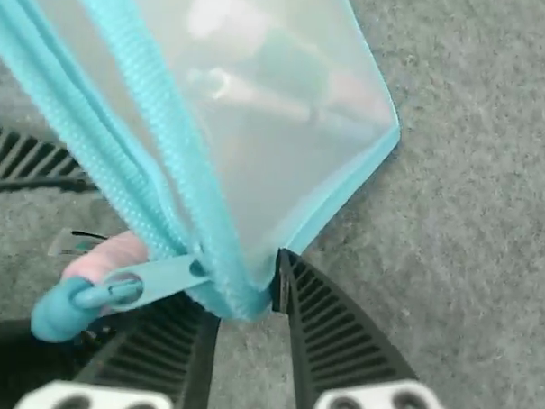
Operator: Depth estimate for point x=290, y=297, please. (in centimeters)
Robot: Estimated at 11.0 centimeters.
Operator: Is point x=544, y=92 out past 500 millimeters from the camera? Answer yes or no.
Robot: no
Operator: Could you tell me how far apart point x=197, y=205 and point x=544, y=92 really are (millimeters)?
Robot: About 295 millimeters, straight-line.
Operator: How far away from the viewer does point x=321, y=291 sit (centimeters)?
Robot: It's about 11.1 centimeters away.
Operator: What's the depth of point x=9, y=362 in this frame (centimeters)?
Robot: Around 11.1 centimeters.
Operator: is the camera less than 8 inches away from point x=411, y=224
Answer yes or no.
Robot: no
